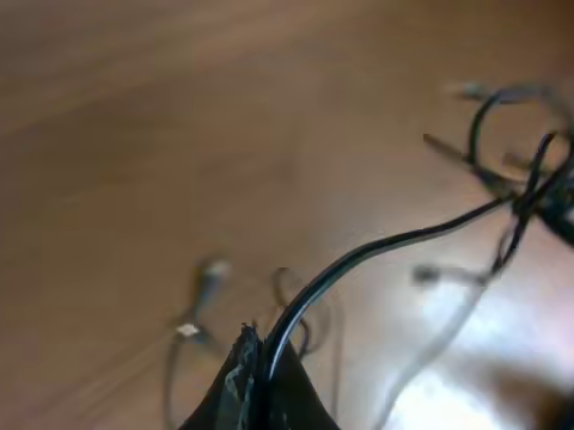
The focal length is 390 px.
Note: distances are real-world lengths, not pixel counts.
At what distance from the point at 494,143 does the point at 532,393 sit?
33.6cm

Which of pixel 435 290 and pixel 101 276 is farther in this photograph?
pixel 435 290

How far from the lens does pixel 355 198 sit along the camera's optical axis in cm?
46.6

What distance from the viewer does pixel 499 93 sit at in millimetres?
589

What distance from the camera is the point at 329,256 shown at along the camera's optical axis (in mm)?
439

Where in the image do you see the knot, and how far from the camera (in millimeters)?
(545, 190), 580 millimeters

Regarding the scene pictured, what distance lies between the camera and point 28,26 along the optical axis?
14.73 inches

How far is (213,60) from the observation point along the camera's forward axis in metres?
0.44

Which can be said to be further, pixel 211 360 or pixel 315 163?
pixel 315 163

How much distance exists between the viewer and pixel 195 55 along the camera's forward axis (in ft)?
1.41

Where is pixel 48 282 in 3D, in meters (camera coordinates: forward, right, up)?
(0.338, -0.214, -0.061)

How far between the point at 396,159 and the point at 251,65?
213 mm

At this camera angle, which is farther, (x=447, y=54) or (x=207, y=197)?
(x=447, y=54)

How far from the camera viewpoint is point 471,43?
1.937 feet

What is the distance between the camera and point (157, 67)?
0.41 m

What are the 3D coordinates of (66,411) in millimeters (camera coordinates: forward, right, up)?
(324, -190, -170)

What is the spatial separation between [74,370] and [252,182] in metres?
0.25

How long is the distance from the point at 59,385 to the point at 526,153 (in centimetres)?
65.4
